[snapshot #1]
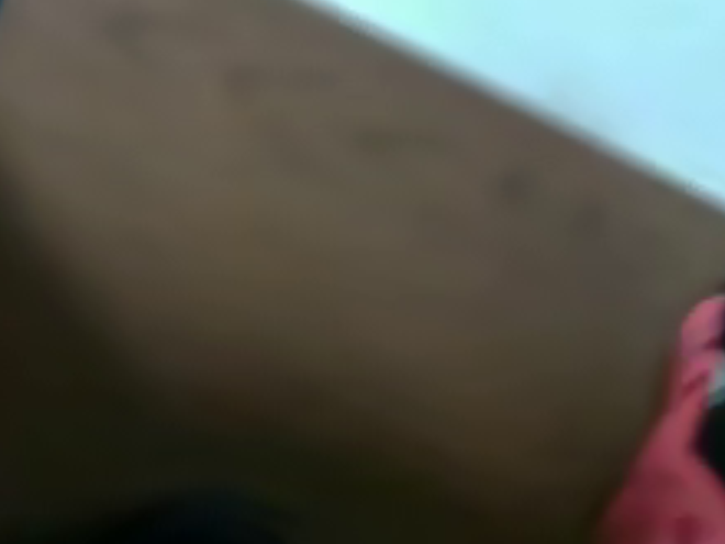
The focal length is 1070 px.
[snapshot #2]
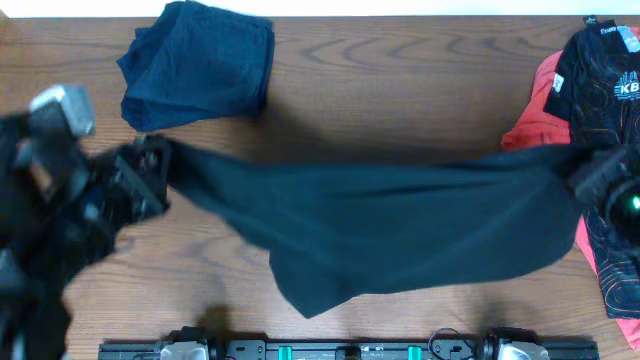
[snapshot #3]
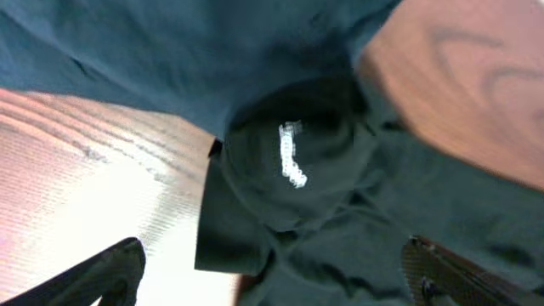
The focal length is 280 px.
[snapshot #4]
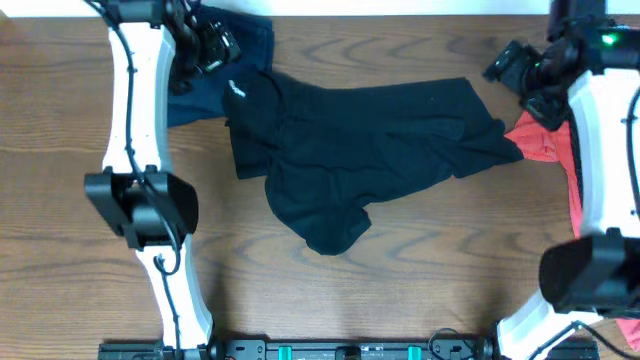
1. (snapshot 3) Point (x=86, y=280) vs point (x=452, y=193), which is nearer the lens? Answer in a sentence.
For point (x=86, y=280) versus point (x=452, y=193), closer to the camera is point (x=86, y=280).
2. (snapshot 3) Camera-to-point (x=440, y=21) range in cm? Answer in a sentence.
The picture puts point (x=440, y=21) at a depth of 29.2 cm.
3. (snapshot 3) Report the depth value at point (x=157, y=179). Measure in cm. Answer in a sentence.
The z-distance from the camera to point (x=157, y=179) is 26.8 cm.
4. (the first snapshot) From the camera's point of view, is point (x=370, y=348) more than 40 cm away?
yes
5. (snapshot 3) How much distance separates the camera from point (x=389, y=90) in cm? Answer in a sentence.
From the lens, point (x=389, y=90) is about 30.0 cm away.
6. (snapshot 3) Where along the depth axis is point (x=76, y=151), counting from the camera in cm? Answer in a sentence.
The z-distance from the camera to point (x=76, y=151) is 24.6 cm.
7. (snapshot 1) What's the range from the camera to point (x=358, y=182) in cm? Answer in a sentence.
The range from the camera to point (x=358, y=182) is 77.4 cm.
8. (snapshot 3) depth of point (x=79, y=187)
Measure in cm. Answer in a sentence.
The camera sees point (x=79, y=187) at a depth of 25.4 cm.
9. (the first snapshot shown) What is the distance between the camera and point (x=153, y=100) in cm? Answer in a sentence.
From where the picture was taken, point (x=153, y=100) is about 69.0 cm away.
